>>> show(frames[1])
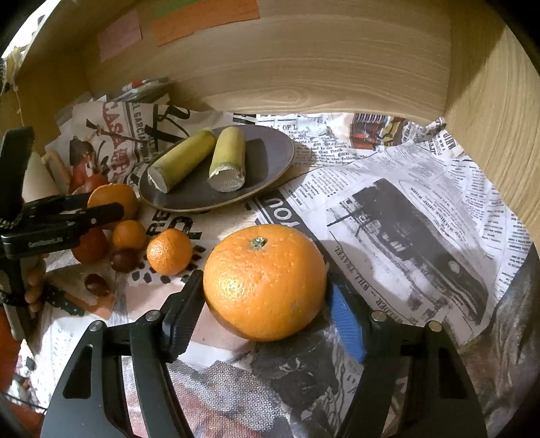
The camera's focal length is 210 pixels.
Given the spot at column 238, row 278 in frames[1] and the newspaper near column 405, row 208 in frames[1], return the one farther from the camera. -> The newspaper near column 405, row 208 in frames[1]
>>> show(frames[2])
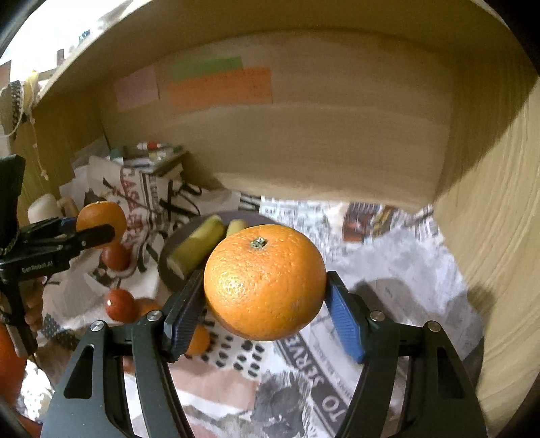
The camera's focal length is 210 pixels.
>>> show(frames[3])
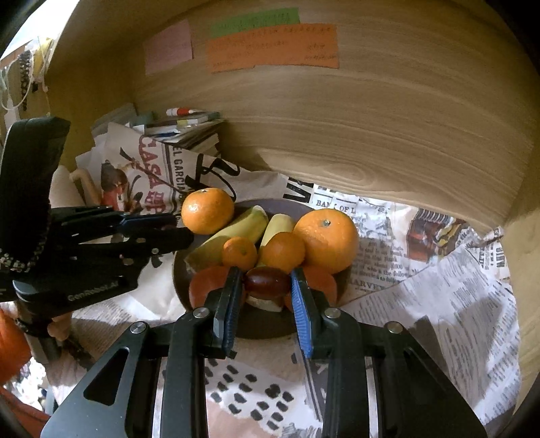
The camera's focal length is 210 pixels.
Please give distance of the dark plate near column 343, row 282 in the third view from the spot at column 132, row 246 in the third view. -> 178 millimeters
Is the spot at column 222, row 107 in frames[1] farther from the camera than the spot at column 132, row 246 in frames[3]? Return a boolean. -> True
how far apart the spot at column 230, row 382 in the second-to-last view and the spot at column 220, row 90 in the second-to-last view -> 407 millimeters
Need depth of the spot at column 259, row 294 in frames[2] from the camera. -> 80 millimeters
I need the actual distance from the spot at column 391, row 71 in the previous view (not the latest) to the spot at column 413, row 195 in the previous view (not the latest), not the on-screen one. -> 220 millimeters
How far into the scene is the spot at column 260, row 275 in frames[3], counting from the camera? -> 114 millimeters
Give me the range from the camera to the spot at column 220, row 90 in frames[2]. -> 298 millimeters
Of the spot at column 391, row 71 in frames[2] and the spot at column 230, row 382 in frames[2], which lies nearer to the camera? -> The spot at column 230, row 382 in frames[2]
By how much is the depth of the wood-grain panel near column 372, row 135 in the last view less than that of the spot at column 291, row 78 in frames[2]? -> 38 millimeters
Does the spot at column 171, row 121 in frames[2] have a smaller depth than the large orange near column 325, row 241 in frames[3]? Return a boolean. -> False
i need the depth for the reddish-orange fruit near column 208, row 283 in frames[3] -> 153 millimeters
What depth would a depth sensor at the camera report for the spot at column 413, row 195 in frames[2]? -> 306 millimeters
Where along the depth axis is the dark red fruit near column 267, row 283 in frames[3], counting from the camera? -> 111 millimeters
